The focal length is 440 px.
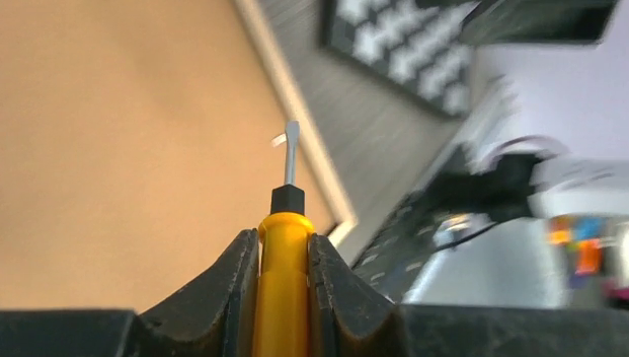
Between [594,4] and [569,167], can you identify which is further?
[569,167]

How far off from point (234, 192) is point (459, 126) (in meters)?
0.407

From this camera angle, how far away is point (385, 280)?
551 millimetres

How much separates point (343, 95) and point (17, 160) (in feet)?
1.082

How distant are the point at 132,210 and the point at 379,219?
0.309 meters

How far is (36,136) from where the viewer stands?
0.285 meters

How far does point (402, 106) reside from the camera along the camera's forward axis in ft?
1.877

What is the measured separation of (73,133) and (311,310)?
285mm

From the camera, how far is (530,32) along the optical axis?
25.0 cm

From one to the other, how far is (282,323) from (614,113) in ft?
2.882

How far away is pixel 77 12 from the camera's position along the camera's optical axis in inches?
11.91

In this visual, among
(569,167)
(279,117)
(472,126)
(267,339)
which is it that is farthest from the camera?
(472,126)

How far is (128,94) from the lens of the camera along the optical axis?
1.071 ft

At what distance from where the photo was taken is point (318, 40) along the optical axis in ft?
1.555

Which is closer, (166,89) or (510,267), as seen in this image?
(166,89)

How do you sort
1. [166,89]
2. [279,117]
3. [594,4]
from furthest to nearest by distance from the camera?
1. [279,117]
2. [166,89]
3. [594,4]

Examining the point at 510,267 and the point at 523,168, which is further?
the point at 510,267

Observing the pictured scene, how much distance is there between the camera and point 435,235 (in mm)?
619

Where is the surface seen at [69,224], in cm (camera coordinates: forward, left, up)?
(29.9, 17.4, -3.3)

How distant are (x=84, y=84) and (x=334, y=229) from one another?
0.282 metres

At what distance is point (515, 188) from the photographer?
571 mm

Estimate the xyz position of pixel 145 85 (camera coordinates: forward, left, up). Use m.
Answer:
(0.336, 0.133, 0.073)

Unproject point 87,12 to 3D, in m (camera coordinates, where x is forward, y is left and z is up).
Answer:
(0.307, 0.164, 0.120)
